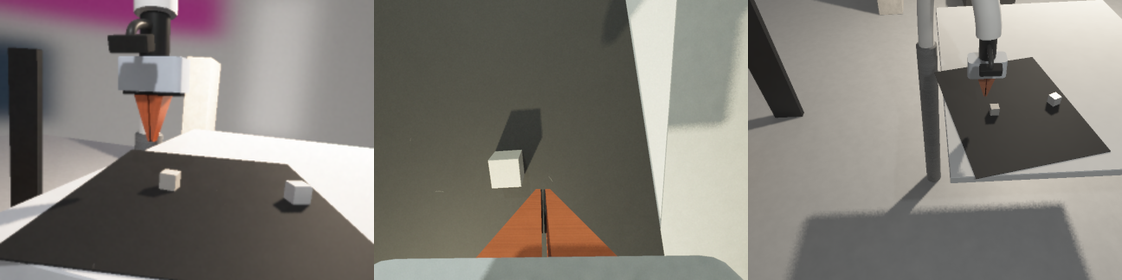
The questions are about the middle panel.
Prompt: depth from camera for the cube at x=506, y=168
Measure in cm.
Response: 18.9 cm

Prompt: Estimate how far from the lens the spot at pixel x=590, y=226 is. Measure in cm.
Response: 24.1 cm

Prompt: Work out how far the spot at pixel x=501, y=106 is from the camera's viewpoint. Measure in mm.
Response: 202 mm

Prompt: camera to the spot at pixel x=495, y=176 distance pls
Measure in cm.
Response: 19.0 cm

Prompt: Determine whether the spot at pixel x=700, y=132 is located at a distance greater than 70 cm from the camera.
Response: Yes

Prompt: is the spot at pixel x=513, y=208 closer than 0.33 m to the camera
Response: Yes

